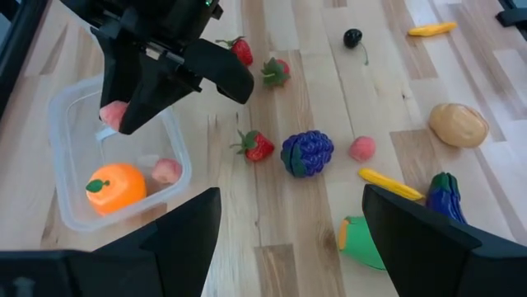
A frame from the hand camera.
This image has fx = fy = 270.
the toy orange at (116, 188) or the small pink ball at (361, 152) in front	The toy orange.
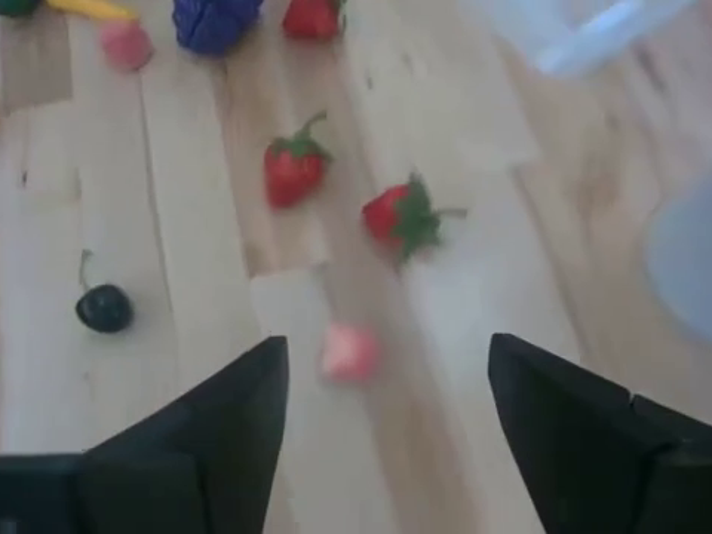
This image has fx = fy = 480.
the pink ball at (123, 37) or the small dark ball at (103, 306) in front	The small dark ball.
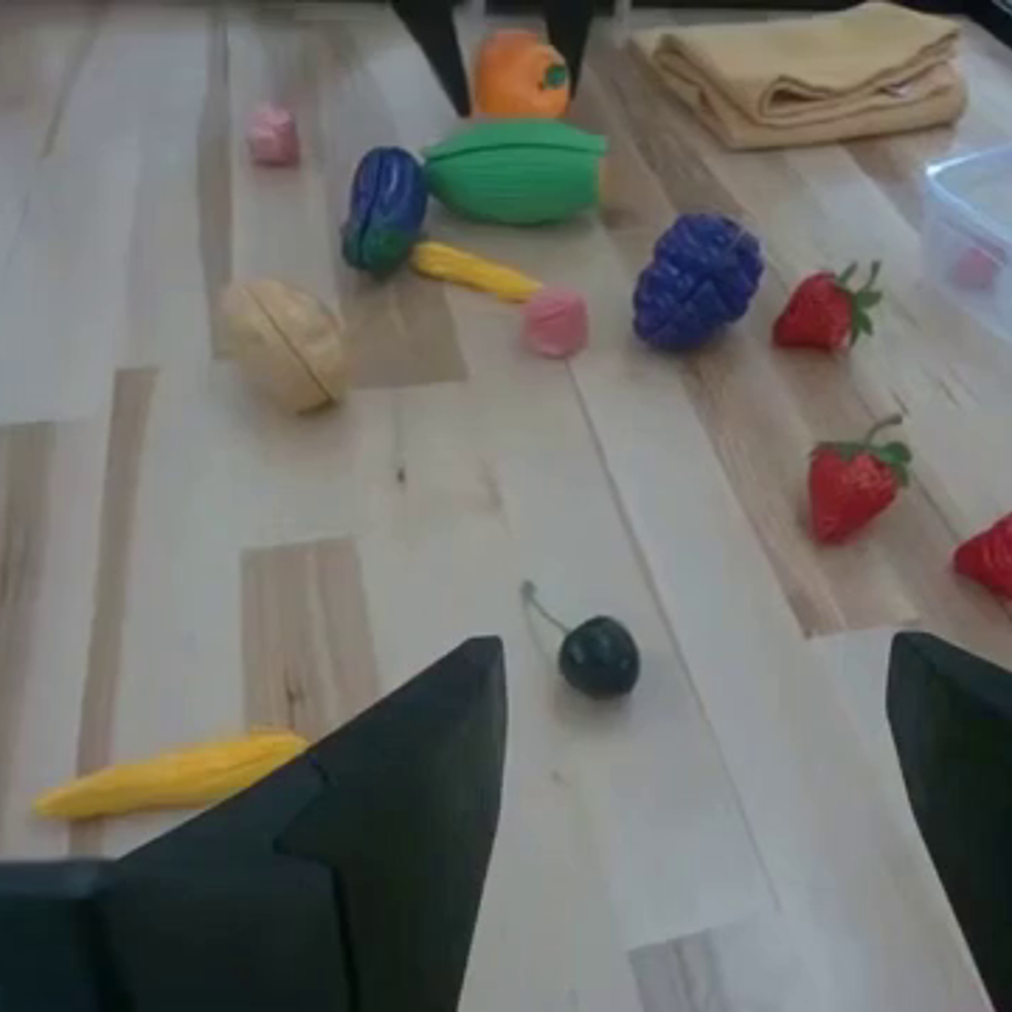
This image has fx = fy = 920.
the small dark ball at (600, 659) or the tan cloth at (844, 74) in front	The small dark ball.
